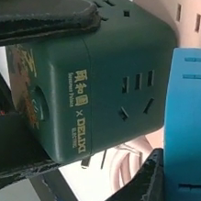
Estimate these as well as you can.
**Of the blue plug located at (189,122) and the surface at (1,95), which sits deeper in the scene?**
the surface at (1,95)

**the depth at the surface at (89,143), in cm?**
17.1 cm

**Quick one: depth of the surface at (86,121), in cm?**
16.5 cm

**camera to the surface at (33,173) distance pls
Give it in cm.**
18.5 cm

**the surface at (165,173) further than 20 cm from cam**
nope

